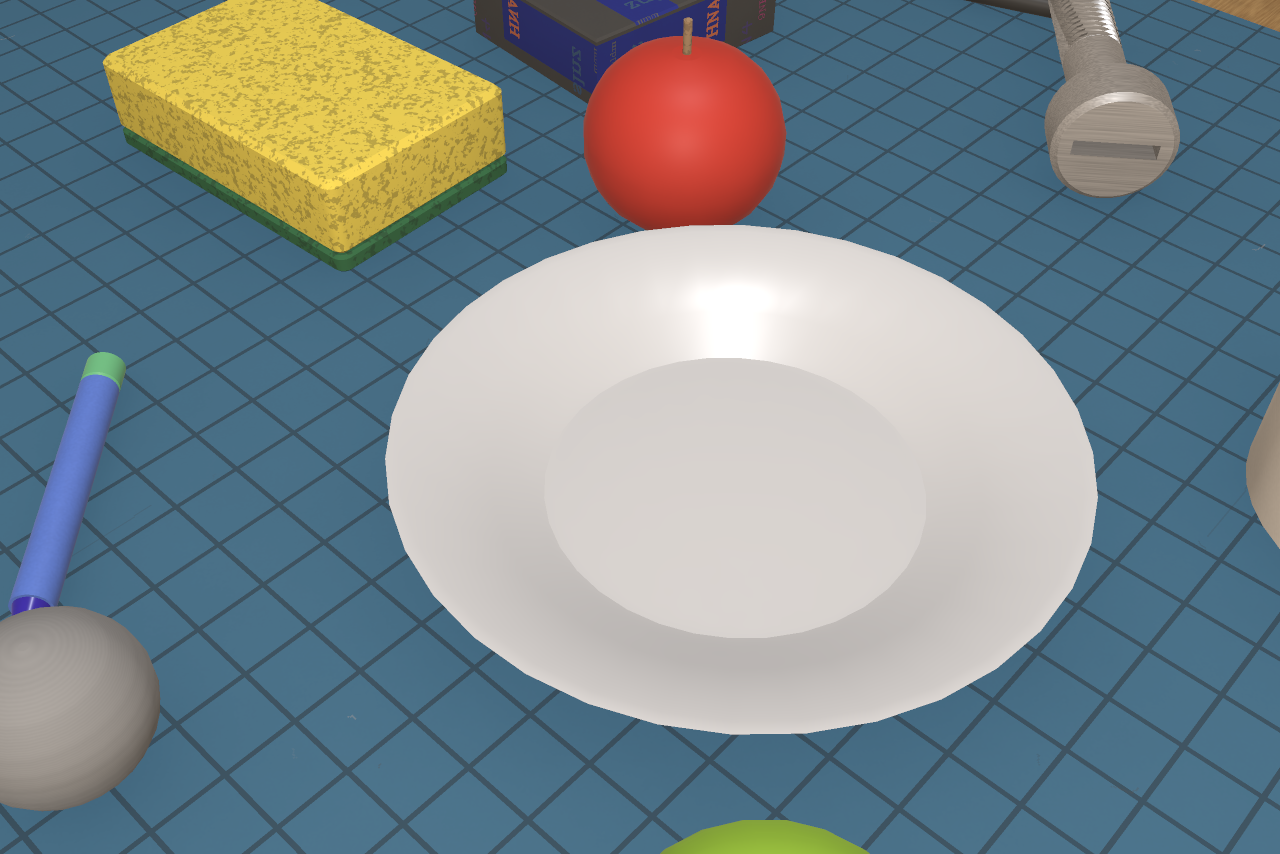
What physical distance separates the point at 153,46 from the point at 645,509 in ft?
0.76

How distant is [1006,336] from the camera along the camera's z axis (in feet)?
1.16

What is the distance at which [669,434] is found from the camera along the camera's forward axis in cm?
35.1

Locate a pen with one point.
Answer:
(68, 486)

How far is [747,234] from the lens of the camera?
383 mm

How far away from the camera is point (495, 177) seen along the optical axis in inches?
17.18

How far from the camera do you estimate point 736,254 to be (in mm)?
382

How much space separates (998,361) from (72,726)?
0.756 ft

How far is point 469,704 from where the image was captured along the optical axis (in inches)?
11.71

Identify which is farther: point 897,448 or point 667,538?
point 897,448

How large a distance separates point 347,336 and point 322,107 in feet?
0.25

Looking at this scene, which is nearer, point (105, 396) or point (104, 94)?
point (105, 396)

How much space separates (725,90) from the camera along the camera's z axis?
381mm

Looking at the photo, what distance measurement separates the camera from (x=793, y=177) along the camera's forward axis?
440 mm

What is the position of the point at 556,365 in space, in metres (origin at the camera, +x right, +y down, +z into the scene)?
(-0.022, -0.016, 0.361)

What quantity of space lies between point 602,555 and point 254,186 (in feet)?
0.56

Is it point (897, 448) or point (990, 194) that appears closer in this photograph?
point (897, 448)

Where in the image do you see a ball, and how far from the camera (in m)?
(71, 707), 0.256 m

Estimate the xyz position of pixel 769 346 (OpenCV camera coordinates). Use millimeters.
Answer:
(35, -22, 373)
